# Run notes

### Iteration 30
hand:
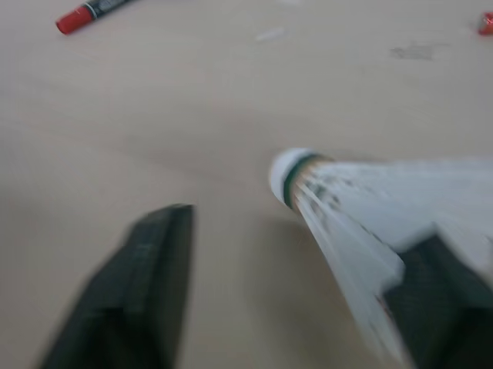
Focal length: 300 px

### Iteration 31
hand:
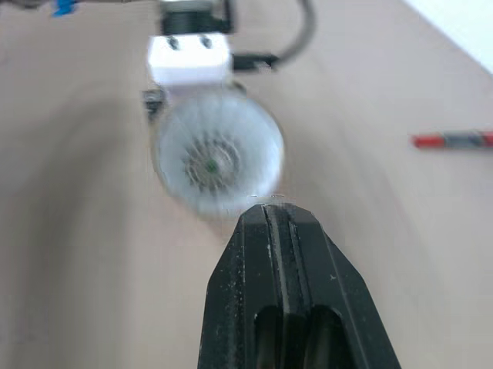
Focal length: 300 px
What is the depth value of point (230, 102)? 16.2 centimeters
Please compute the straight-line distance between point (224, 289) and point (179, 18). 21.8 centimeters
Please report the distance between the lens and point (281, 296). 5.9 centimeters
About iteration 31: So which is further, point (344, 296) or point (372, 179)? Point (372, 179)
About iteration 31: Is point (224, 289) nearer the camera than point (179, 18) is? Yes
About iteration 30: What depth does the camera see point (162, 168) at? 14.6 centimeters
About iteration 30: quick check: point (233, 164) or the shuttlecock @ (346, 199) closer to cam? The shuttlecock @ (346, 199)
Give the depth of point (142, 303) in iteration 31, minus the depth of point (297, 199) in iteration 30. 11.1 centimeters
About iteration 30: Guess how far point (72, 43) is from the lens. 26.9 centimeters
